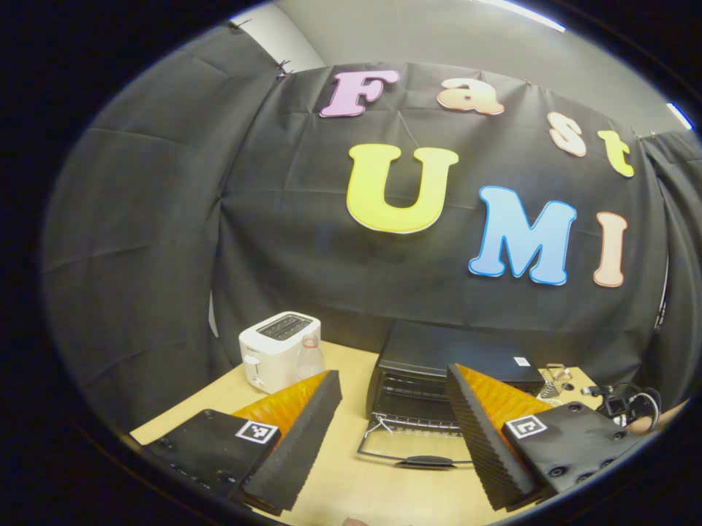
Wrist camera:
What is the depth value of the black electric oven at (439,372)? 345 mm.
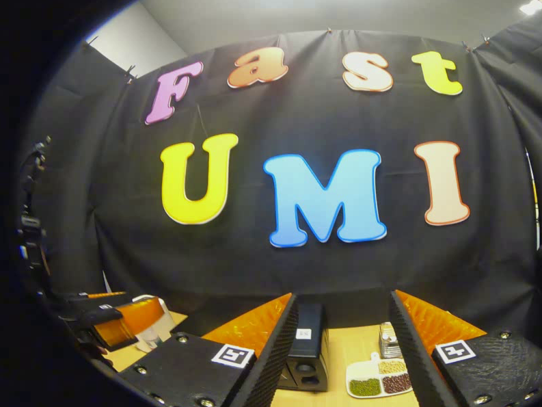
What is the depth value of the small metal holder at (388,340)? 422 mm.
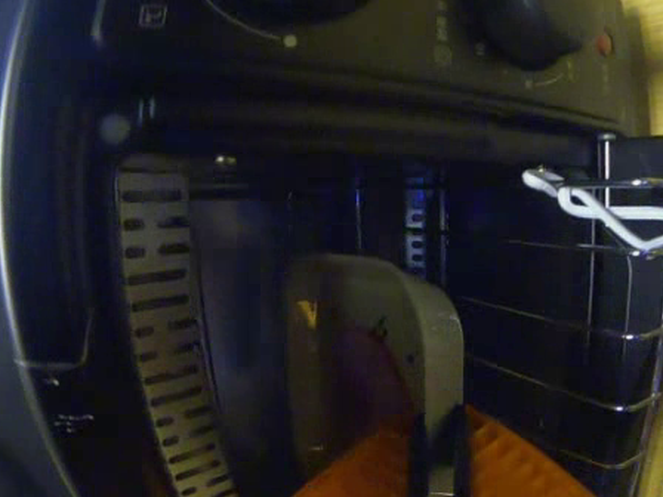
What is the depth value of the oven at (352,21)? 84 mm.
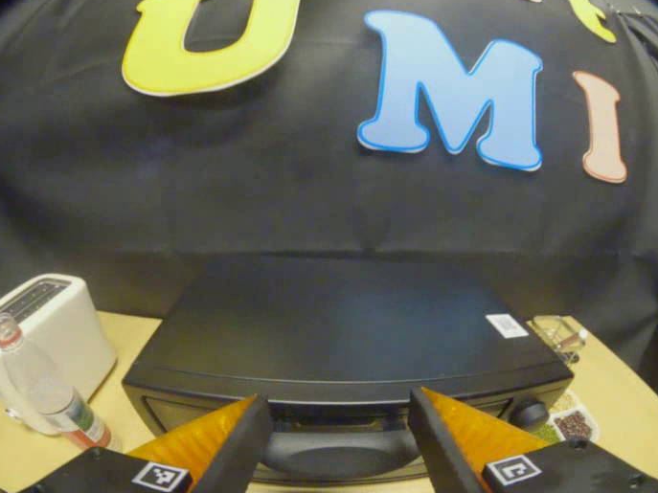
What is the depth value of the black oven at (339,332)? 229 mm.
